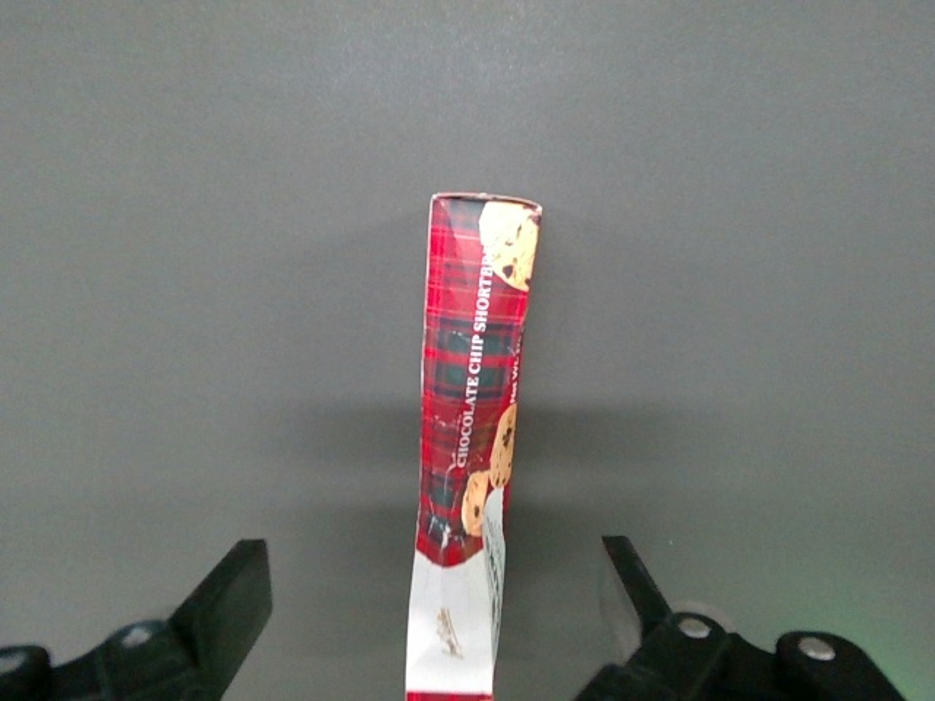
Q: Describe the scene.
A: A narrow red tartan and white box of chocolate chip shortbread is in the middle of the view against a plain grey surface. Two black gripper fingers reach in from the lower left and lower right corners.
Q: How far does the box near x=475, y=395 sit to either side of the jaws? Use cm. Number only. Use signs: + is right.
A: 1.4
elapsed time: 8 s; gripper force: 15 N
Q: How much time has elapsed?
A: 8 seconds
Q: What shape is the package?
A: It is a long, narrow rectangular box.
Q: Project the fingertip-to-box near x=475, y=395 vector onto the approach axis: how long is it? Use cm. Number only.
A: 6.7
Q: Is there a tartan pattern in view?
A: Yes, there is.
